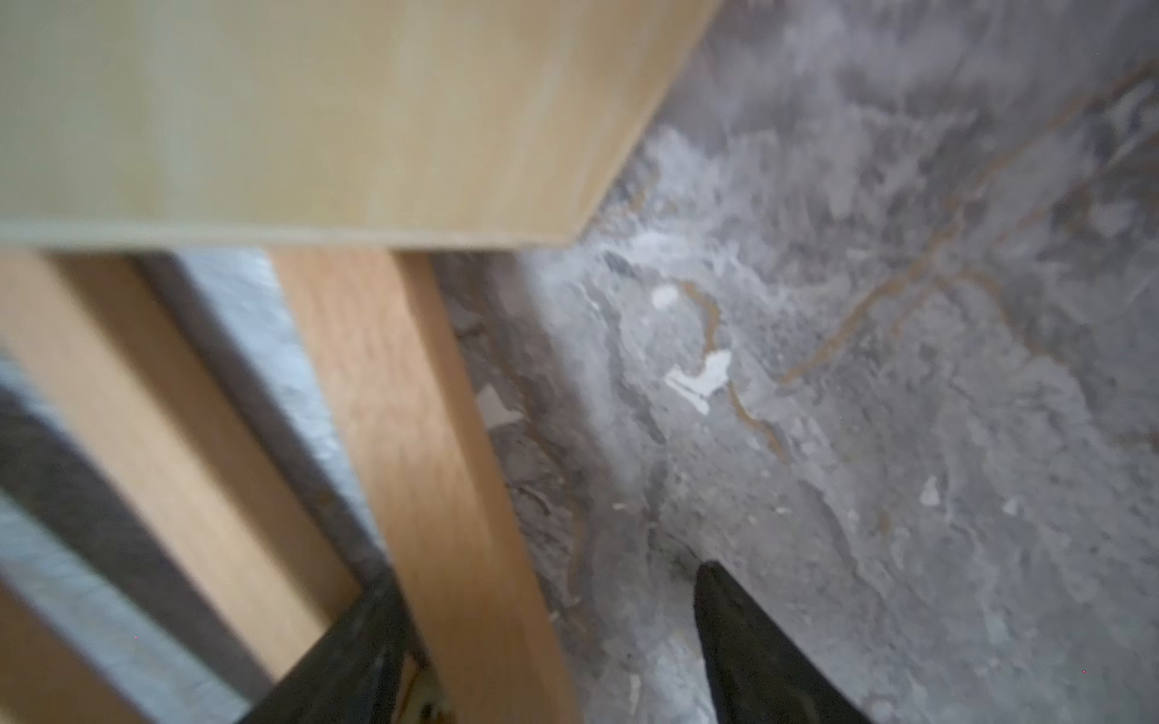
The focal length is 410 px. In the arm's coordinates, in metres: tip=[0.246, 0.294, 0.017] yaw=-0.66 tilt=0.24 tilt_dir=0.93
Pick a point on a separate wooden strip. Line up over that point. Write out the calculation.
Separate wooden strip: at (90, 335)
Going straight down, the gripper lands at: (558, 573)
Offset right in the image ≈ -0.080 m
Offset up in the image ≈ 0.057 m
Image right, in the arm's axes = (cos(yaw), sin(yaw)) = (cos(-0.66), sin(-0.66)) = (0.790, -0.613)
Image up, in the arm's axes = (-sin(yaw), cos(yaw)) = (0.613, 0.790)
Move = offset right · image right + offset up · image up = -0.080 · (0.790, -0.613) + 0.057 · (0.613, 0.790) = (-0.028, 0.094) m
New position = tip + move = (0.246, 0.294) + (-0.028, 0.094) = (0.218, 0.388) m
Length of the move = √((-0.028)² + 0.094²) = 0.098 m
Lined up before the move (within 0.02 m)? 0.098 ≥ 0.02, so no
